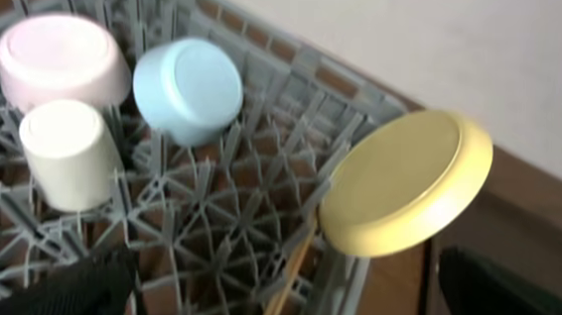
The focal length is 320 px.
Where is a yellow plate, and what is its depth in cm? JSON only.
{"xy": [408, 177], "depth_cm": 27.7}
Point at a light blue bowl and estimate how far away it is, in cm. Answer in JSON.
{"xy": [188, 82], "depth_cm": 32.4}
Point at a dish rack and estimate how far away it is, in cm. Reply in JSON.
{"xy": [210, 208], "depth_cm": 34.9}
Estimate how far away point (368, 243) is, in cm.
26.5
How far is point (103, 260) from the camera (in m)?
0.084
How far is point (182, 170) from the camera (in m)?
0.358
